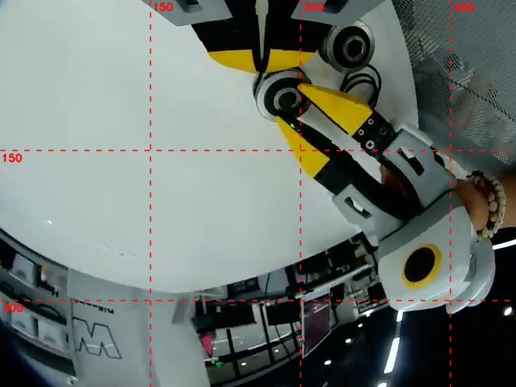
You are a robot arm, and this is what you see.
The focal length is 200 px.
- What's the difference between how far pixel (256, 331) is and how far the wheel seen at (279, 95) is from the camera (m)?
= 3.013
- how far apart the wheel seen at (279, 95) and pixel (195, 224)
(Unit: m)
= 0.223
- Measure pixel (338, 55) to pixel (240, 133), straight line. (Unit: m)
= 0.100
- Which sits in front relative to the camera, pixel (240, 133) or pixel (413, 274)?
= pixel (413, 274)
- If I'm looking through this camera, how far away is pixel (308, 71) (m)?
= 0.123
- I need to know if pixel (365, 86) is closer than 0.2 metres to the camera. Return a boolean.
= true
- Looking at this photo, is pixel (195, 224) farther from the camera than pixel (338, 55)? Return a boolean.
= true
